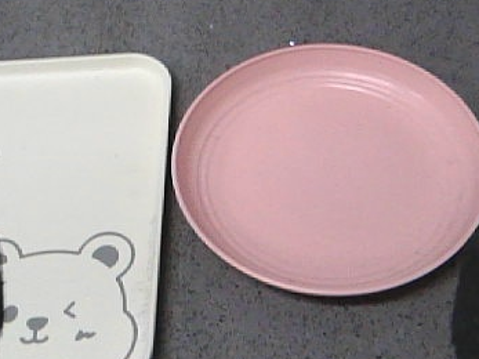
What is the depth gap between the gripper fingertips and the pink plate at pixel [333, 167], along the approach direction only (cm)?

It's 30.9 centimetres.

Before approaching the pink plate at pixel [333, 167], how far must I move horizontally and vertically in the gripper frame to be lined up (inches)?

Move 2.7 inches right and 5.0 inches down.

